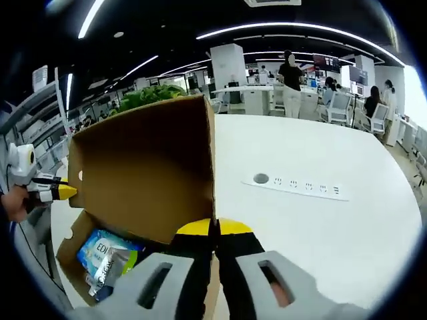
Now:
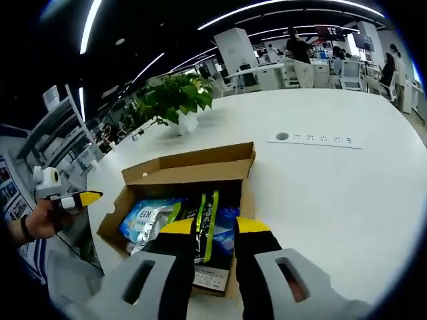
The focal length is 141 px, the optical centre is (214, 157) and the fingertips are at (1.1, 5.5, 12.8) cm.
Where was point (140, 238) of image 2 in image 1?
[97, 276]
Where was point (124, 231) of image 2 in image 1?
[82, 259]
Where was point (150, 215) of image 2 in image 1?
[106, 252]
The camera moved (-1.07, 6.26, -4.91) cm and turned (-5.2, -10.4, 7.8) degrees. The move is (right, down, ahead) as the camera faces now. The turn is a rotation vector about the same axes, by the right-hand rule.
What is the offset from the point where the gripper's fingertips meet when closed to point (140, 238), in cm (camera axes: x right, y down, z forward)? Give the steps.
Match in image 1: (97, 276)
Lens distortion: too large to triangulate
Depth by eye ≈ 19.4 cm
Right of the camera ≈ -13.0 cm
Down from the camera ≈ 14.3 cm
Offset = (right, down, depth) - fingertips = (-13.0, 14.3, 19.4) - (1.1, 5.5, 12.8) = (-14.1, 8.8, 6.6) cm
Is that point where the fingertips would close? no
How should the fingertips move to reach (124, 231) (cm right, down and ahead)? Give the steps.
Match in image 1: (82, 259)
Lens distortion: too large to triangulate
Depth by eye ≈ 23.6 cm
Right of the camera ≈ -20.1 cm
Down from the camera ≈ 16.5 cm
Offset = (right, down, depth) - fingertips = (-20.1, 16.5, 23.6) - (1.1, 5.5, 12.8) = (-21.2, 11.0, 10.8) cm
Is that point where the fingertips would close? no
